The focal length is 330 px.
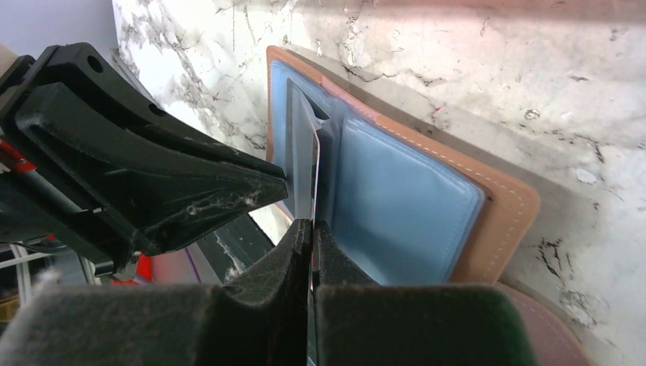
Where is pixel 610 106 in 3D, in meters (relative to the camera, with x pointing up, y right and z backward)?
(0.021, 0.076, -0.087)

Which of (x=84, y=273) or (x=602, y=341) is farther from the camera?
(x=84, y=273)

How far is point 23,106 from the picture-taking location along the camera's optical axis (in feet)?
0.385

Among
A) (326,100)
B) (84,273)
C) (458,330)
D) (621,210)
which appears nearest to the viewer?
(458,330)

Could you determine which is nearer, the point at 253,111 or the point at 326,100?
the point at 326,100

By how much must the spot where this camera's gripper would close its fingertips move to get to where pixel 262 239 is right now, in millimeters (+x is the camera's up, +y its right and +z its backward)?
(-26, -47, -125)

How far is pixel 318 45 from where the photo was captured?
0.550 feet

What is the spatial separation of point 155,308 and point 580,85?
11.3cm

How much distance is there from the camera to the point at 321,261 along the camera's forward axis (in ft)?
0.308

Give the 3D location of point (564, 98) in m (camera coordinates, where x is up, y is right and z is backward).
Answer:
(0.025, 0.069, -0.094)

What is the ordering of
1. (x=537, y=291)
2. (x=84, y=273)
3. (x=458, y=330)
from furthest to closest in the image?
(x=84, y=273) > (x=537, y=291) > (x=458, y=330)

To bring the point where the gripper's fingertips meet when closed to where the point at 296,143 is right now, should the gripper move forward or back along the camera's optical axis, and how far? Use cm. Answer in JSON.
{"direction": "forward", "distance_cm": 2.2}

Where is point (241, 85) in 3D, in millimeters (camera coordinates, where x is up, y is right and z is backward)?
(72, -61, -239)

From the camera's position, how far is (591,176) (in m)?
0.093

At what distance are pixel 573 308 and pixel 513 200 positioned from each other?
0.147 ft

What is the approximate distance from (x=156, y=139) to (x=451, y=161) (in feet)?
0.453

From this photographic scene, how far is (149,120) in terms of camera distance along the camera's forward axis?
16.0 cm

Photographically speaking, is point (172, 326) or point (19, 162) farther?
point (19, 162)

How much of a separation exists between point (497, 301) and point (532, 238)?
3.66 inches

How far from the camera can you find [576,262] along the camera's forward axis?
0.332 ft

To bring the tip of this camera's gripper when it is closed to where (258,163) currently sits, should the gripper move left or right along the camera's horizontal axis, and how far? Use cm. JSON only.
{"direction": "left", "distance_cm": 3.3}

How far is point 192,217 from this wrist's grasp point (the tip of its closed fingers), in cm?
7.9

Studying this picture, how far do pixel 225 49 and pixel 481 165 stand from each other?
8.38 inches

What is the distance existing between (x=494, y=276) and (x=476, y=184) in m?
0.032

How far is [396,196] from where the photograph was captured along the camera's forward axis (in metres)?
0.120

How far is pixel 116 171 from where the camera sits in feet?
0.490

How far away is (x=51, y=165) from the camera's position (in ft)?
0.423
